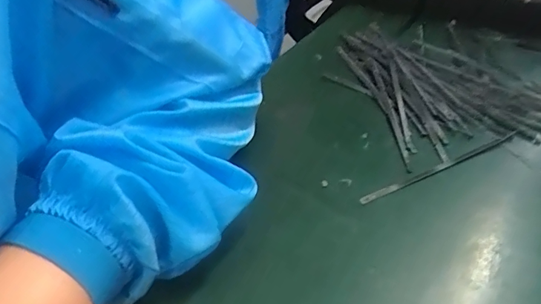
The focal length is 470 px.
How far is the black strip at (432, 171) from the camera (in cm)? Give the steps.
Edge pixels: (360, 202), (512, 136)
Actual span ≈ 11.0 cm
Span in the image = √((512 - 360)² + (202 - 136)²) = 166 px
Depth = focal length · actual span / span in the image = 470 · 11.0 / 166 = 31.1 cm
